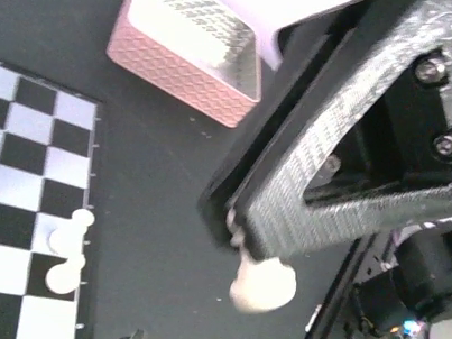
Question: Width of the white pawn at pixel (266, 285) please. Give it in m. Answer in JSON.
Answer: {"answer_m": 0.014}

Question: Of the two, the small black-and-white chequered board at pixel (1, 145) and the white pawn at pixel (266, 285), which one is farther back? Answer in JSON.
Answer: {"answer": "small black-and-white chequered board"}

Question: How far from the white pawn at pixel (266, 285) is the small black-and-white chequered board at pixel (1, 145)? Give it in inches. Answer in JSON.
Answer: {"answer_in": 11.7}

